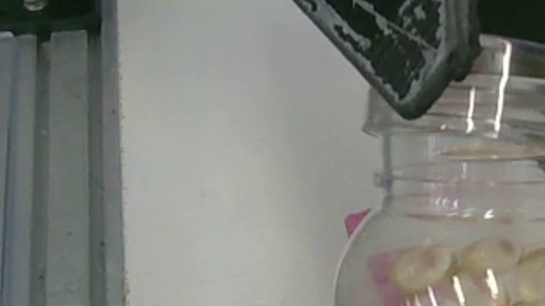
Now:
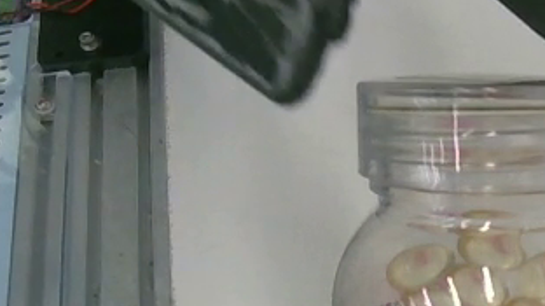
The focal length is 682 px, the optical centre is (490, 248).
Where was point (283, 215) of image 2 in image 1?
[247, 195]
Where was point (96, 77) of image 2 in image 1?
[42, 40]
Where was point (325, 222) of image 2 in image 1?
[291, 203]
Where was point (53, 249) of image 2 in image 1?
out of view
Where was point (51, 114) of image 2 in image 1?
out of view
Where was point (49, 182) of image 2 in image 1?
out of view
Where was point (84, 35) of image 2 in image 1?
out of view
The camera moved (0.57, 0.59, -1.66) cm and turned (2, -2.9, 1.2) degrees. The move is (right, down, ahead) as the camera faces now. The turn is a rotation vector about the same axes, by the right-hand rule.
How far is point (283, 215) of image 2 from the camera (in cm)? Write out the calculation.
Match in image 1: (247, 195)
Lens distortion: small
Corrected for the turn = (247, 195) rotated by (-2, 2.9, -1.2) degrees = (285, 224)
Shift in y = 224 - 215 = 9 px, too small to triangulate
Estimated depth ≈ 42.1 cm
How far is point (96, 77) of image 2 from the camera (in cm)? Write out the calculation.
Match in image 1: (42, 40)
Lens distortion: too large to triangulate
Estimated depth ≈ 46.6 cm
